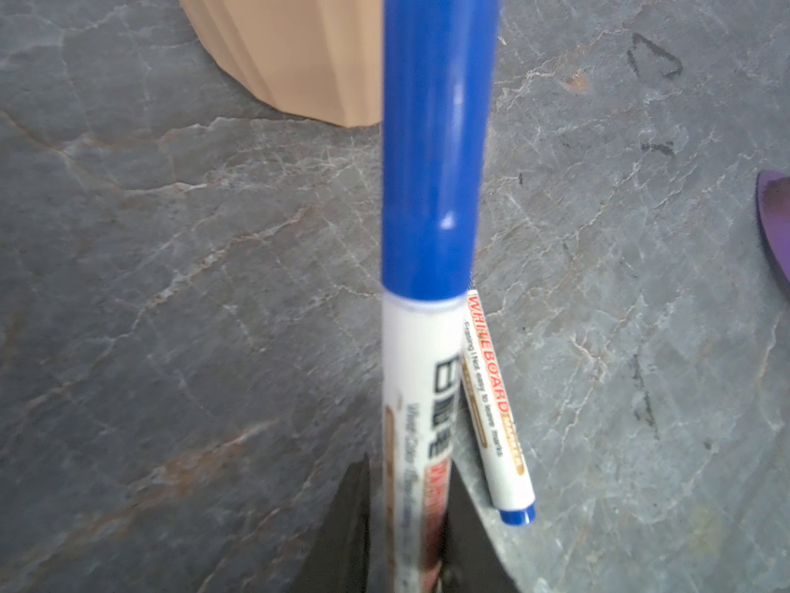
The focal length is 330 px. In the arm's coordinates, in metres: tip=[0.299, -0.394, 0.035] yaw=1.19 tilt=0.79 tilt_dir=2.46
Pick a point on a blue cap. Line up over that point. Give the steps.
Blue cap: pixel (515, 517)
Spot straight below the gripper: (392, 484)
Offset right in the picture ≈ 0.044 m
Offset up in the picture ≈ -0.014 m
Picture right, in the arm's axes = (cos(yaw), sin(yaw)) = (cos(1.19), sin(1.19)) = (0.372, 0.928)
Picture up, in the arm's axes = (-sin(yaw), cos(yaw)) = (-0.928, 0.372)
Move = offset right × picture right + offset up × picture up = 0.044 × (0.372, 0.928) + (-0.014) × (-0.928, 0.372) = (0.029, 0.036) m
Goal = tip + move = (0.299, -0.394) + (0.029, 0.036) = (0.328, -0.358) m
Distance to move = √(0.029² + 0.036²) = 0.046 m
Lined up before moving (within 0.02 m)? 0.046 ≥ 0.02, so no
